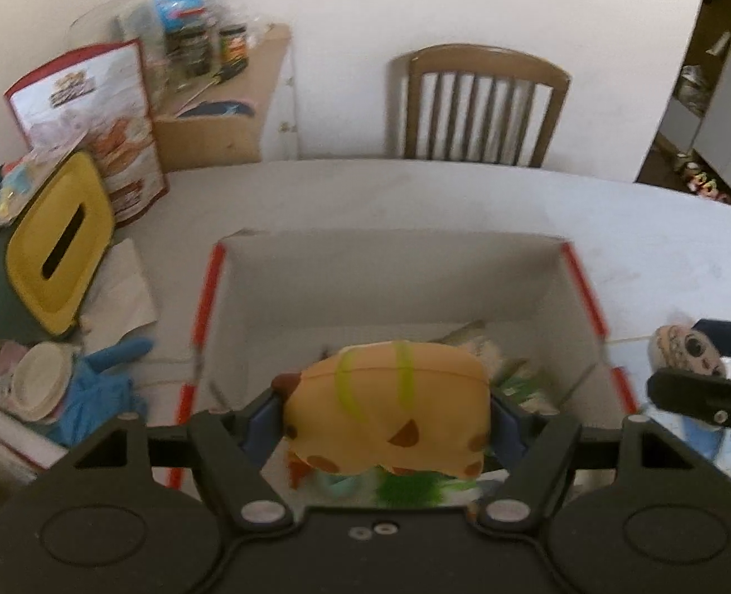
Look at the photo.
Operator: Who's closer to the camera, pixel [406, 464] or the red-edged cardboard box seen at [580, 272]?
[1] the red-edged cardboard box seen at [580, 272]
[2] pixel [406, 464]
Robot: [2] pixel [406, 464]
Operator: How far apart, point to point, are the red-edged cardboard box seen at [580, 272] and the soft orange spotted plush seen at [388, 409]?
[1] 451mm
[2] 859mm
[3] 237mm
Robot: [3] 237mm
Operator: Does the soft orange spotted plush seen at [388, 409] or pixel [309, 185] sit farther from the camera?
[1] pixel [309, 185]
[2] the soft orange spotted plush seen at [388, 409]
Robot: [1] pixel [309, 185]
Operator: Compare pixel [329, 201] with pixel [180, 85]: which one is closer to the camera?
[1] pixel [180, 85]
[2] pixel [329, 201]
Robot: [2] pixel [329, 201]
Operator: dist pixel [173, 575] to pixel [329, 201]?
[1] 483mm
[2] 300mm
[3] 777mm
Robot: [1] 483mm
